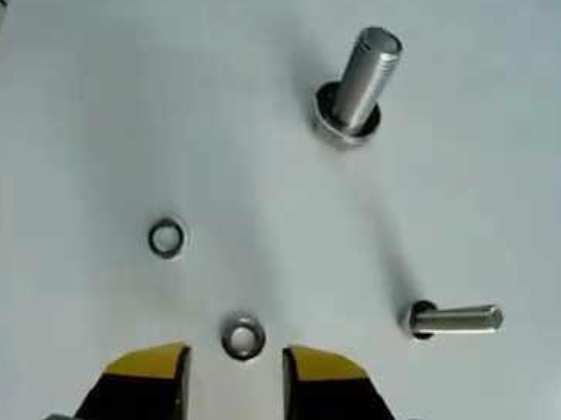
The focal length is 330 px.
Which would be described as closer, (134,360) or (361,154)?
(134,360)

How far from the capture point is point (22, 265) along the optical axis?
128 millimetres

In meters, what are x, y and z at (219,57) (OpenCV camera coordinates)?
(-0.034, -0.092, 0.179)

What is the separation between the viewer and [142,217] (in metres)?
0.144

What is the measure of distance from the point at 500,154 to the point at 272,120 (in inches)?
6.11

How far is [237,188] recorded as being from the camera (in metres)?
0.154

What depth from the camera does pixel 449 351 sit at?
0.141 m

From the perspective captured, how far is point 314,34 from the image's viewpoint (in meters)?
0.194

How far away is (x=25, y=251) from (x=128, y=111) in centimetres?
9.6

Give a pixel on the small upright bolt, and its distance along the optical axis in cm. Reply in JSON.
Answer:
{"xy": [454, 319], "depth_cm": 11.0}

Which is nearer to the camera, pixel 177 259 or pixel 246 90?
pixel 177 259

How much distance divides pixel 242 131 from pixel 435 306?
0.130 meters

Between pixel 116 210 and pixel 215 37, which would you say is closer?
pixel 116 210

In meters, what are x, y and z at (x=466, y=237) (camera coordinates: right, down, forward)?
(0.104, 0.015, 0.161)

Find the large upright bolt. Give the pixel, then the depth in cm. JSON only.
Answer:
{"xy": [361, 86], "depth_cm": 12.8}

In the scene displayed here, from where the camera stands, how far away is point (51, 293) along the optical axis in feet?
0.416

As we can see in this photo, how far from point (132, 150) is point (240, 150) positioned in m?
0.056

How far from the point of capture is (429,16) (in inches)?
8.74

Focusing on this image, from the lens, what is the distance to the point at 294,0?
0.205m
